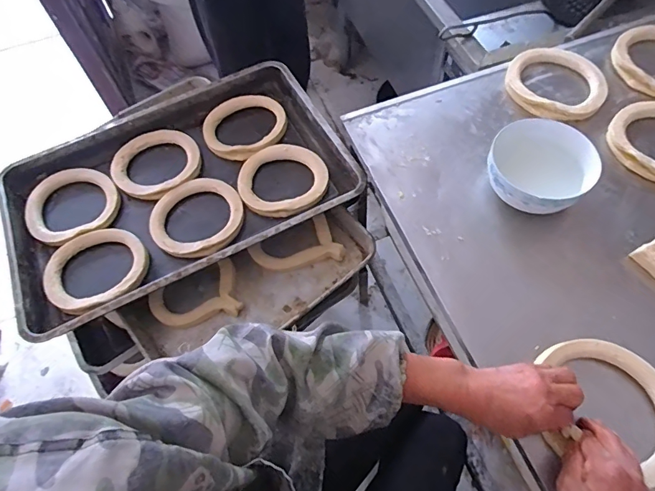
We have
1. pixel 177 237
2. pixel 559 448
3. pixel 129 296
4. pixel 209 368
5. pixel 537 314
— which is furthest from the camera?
pixel 177 237

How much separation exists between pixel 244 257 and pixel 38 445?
0.546 meters

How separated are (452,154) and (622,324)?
0.354m

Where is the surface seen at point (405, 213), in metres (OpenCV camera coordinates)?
(0.124, -0.051, 0.679)

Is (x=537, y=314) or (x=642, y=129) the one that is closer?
(x=537, y=314)

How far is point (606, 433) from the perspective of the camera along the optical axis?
0.460m

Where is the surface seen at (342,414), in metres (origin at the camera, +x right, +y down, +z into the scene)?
(0.016, 0.185, 0.467)

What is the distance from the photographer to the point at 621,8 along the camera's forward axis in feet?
3.357

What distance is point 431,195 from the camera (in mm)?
689

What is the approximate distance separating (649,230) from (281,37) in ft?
4.085

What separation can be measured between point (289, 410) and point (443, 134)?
536 millimetres

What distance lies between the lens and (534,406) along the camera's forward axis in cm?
44.9

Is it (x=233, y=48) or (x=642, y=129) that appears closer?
(x=642, y=129)

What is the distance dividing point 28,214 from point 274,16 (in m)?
0.958

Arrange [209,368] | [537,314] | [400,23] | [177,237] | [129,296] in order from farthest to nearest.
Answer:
[400,23], [177,237], [129,296], [537,314], [209,368]

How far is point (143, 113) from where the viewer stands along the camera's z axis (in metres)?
0.904

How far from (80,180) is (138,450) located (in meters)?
0.784

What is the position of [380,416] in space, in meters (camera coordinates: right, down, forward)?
(0.057, 0.182, 0.454)

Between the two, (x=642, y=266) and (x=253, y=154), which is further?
(x=253, y=154)

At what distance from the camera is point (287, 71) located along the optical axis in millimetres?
933

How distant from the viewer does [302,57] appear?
1569 mm

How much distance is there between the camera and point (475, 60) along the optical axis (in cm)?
95.4

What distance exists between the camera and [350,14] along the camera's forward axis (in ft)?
6.843
